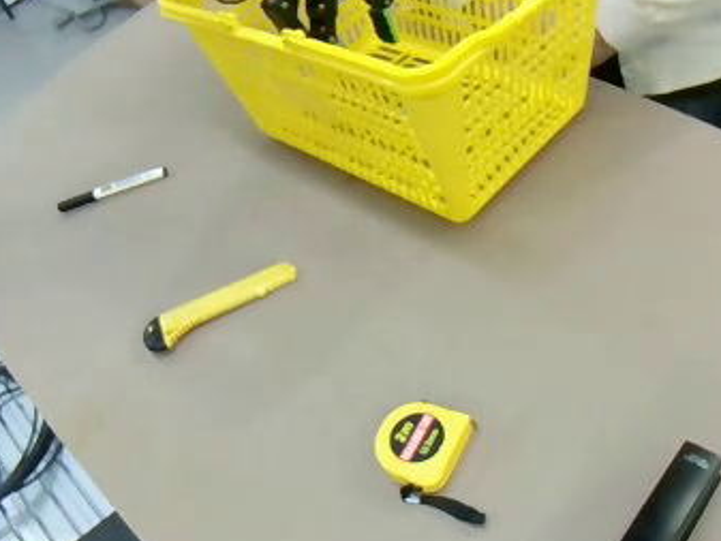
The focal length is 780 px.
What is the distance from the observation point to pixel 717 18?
2.395 feet

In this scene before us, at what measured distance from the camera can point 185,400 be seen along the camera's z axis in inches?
24.55

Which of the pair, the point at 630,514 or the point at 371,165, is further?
the point at 371,165

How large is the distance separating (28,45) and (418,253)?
338.6cm

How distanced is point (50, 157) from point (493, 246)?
0.60 metres

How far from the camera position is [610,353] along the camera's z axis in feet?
1.77

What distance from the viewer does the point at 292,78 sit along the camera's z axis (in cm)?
63.6

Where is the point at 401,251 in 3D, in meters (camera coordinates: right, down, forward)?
(0.034, -0.017, 0.660)

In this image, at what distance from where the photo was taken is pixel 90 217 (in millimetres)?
822

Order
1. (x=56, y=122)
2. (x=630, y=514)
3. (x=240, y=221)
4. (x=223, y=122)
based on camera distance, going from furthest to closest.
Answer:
(x=56, y=122) > (x=223, y=122) > (x=240, y=221) > (x=630, y=514)

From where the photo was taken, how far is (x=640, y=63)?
2.610 feet

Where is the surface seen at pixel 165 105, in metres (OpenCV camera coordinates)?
(-0.237, -0.204, 0.920)

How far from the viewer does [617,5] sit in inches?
27.82

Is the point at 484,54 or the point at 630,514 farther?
the point at 484,54

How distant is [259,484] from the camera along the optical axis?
0.55 metres

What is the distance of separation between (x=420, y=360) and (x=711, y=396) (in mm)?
217

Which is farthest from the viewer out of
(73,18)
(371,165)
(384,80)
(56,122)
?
(73,18)

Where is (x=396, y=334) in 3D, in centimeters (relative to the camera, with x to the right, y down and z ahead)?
(2.8, 5.0, 60.5)

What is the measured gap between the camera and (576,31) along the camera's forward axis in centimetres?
60.8

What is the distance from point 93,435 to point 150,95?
484 mm

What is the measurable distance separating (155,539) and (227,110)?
19.80 inches

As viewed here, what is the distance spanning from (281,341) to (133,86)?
1.686 ft

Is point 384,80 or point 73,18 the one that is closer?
point 384,80
